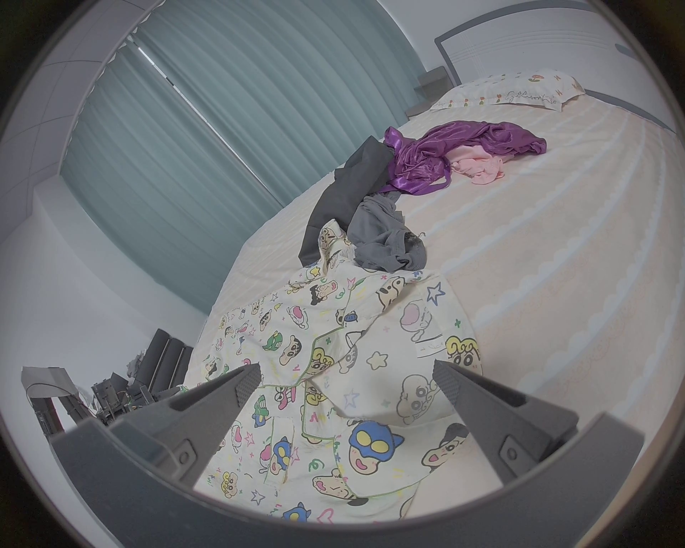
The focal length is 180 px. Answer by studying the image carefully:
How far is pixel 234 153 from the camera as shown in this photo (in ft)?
3.651

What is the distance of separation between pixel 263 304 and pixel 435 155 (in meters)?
0.530

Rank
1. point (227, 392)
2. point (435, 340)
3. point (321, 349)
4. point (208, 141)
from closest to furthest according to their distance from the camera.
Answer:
point (227, 392) → point (435, 340) → point (321, 349) → point (208, 141)

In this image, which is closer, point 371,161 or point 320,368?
point 320,368

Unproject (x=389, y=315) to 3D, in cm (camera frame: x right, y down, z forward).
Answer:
(5.7, 5.1, 21.8)

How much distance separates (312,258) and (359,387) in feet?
0.974

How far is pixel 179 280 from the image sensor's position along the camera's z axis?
64.12 inches

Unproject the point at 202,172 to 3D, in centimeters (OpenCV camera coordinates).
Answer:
(-110.0, -80.4, 112.7)

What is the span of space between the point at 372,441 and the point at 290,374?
16.7cm

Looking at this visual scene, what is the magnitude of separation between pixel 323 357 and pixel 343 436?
0.091 m

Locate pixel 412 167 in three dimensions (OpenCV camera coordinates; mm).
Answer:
(169, -252, 385)

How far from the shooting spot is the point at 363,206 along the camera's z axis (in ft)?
1.095

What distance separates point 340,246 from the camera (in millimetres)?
372

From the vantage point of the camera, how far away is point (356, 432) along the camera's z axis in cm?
12.4

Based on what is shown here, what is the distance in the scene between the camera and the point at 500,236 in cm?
18.4

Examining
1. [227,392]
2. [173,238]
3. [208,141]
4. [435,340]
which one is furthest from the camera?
[173,238]

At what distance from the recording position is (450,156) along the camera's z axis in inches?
12.28

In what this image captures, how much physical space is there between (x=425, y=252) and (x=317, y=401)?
0.237 m

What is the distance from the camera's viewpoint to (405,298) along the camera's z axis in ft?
0.715

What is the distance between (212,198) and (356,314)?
5.430ft

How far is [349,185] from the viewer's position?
34.9 centimetres

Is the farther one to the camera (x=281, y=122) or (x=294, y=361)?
(x=281, y=122)

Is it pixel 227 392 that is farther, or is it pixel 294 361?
pixel 294 361
